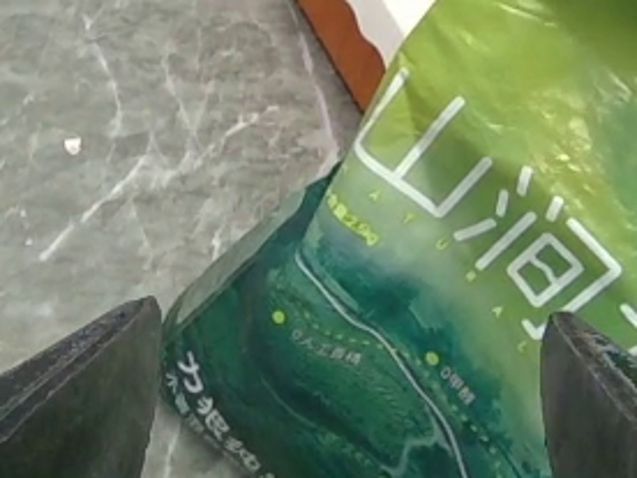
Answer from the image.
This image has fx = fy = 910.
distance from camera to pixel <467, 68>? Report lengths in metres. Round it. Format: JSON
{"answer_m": 0.25}
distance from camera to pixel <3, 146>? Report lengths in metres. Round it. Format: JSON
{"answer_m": 0.46}
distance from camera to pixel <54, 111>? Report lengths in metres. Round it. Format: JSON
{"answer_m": 0.48}
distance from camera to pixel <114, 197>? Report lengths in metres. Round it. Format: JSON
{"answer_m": 0.46}
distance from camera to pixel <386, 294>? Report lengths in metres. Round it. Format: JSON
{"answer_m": 0.29}
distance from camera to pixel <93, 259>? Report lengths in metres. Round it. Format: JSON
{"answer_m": 0.44}
